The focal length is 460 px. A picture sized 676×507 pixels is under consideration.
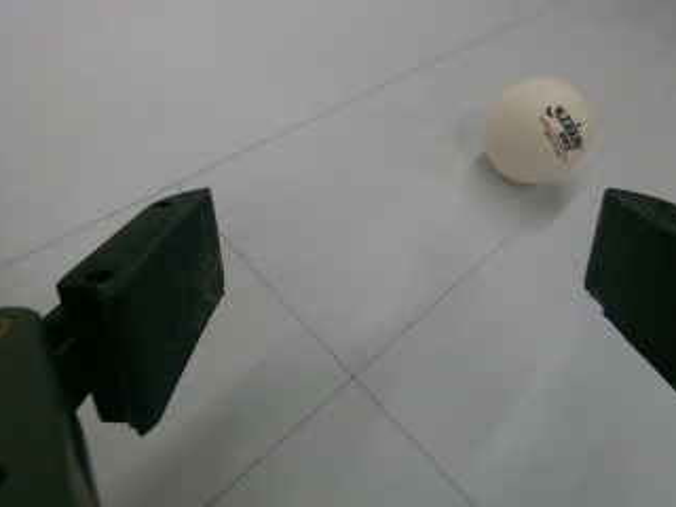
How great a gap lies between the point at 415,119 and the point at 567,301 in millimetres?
100

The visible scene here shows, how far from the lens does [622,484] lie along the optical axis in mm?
117

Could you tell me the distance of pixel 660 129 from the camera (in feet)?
0.70

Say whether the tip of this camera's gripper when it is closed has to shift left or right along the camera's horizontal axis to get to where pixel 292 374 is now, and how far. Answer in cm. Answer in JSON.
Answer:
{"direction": "left", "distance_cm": 2.6}

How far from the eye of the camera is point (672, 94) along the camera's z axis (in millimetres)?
237

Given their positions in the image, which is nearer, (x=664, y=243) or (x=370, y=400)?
(x=664, y=243)

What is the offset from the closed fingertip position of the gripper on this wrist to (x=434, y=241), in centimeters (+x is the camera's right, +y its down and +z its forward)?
(2.0, 0.1, 5.3)

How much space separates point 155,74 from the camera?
19.9 cm

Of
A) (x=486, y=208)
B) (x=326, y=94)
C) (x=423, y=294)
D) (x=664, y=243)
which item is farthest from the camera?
(x=326, y=94)

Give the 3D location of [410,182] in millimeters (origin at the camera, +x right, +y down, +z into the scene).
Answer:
(28, -27, 175)

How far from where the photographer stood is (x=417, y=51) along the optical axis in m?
0.23

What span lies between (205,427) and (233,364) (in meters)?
0.02

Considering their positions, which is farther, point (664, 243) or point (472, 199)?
point (472, 199)

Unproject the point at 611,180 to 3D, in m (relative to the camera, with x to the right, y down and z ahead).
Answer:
(0.119, -0.032, 0.188)

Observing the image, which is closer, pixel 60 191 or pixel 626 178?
pixel 60 191

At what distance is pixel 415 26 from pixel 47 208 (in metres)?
0.20

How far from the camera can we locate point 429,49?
0.767 feet

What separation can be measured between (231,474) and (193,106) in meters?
0.14

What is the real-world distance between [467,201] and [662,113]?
0.14 metres

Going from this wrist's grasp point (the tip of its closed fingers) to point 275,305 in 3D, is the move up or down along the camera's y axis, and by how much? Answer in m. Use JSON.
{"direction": "down", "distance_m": 0.020}

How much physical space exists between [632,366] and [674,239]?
0.280ft

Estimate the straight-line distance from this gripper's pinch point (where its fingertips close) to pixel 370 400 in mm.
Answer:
49

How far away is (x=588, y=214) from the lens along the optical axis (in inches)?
6.89

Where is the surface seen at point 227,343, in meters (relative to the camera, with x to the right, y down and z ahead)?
(-0.031, 0.025, 0.132)

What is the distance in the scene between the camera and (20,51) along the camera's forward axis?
7.92 inches

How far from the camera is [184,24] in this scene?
22.4 cm

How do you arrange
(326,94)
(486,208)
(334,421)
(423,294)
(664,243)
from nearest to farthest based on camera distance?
(664,243) → (334,421) → (423,294) → (486,208) → (326,94)
